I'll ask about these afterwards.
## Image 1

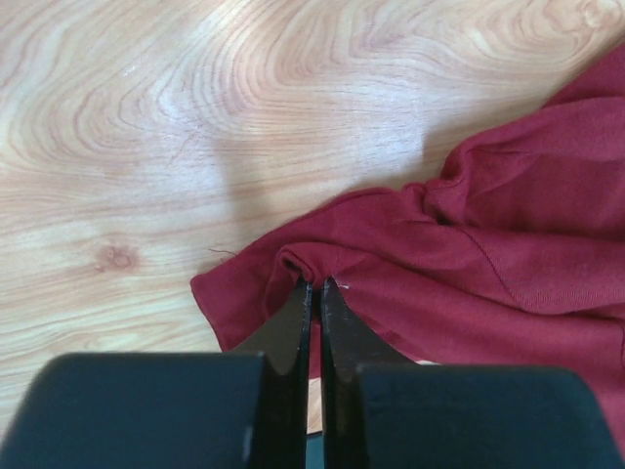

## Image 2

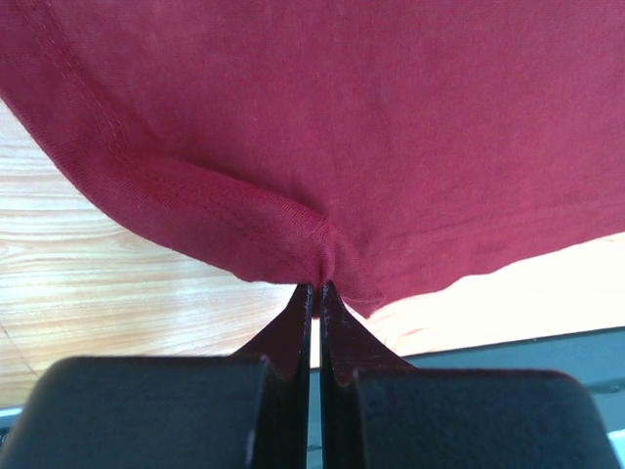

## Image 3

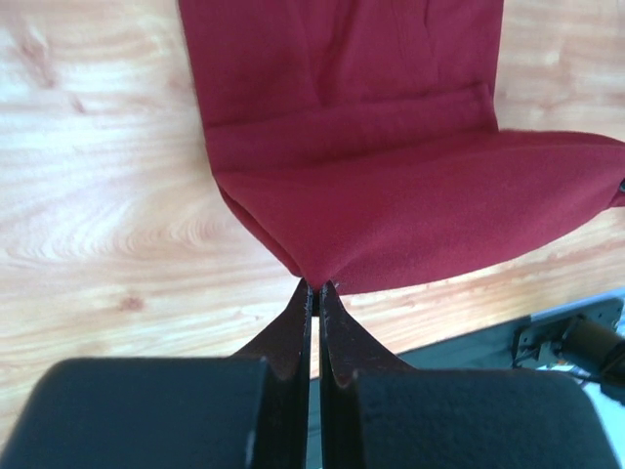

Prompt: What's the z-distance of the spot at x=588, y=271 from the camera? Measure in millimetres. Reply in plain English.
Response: The camera is 496 mm from the spot at x=588, y=271.

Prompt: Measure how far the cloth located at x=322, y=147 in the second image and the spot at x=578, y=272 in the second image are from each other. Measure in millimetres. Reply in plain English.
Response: That's roughly 164 mm.

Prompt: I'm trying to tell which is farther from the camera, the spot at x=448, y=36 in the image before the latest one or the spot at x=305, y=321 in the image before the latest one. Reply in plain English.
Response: That's the spot at x=448, y=36 in the image before the latest one.

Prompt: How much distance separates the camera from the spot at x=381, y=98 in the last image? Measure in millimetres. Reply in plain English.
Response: I'd estimate 310 mm.

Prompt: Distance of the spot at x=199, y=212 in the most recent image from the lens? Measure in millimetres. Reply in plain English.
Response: Depth: 285 mm.

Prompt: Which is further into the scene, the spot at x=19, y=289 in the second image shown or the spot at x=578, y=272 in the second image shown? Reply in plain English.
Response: The spot at x=578, y=272 in the second image shown.

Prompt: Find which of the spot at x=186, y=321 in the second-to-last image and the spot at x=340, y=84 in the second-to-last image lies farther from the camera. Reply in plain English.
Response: The spot at x=186, y=321 in the second-to-last image is further away.

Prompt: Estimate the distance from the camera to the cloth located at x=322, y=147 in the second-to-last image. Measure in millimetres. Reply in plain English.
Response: Depth: 138 mm.

